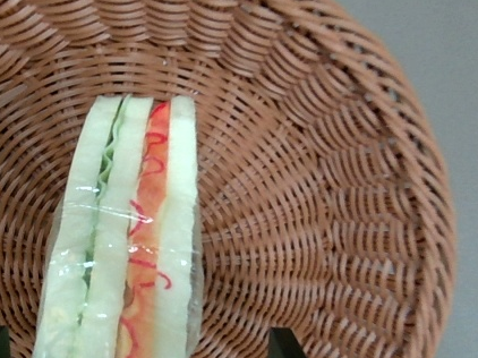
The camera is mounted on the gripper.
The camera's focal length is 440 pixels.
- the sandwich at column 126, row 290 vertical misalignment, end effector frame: Up 2.3 centimeters.
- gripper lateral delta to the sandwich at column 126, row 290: Left 0.4 centimeters.
